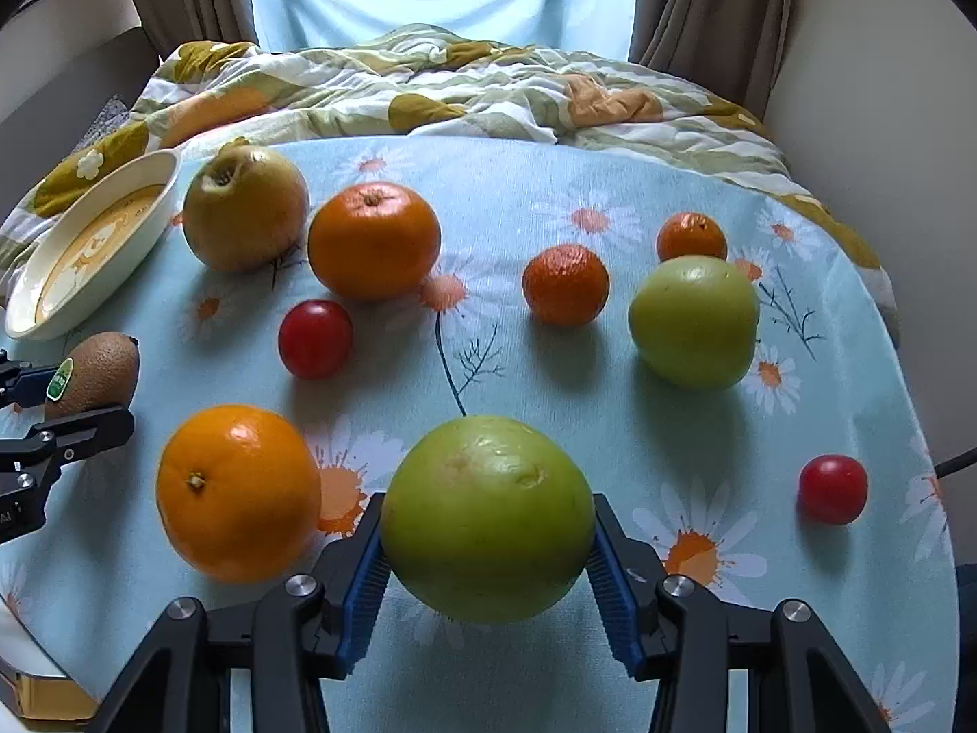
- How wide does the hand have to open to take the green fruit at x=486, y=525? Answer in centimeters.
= 4.8
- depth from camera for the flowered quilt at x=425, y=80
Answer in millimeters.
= 755
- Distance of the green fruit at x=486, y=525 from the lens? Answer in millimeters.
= 80
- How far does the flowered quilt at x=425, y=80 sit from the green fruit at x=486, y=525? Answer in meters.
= 1.018
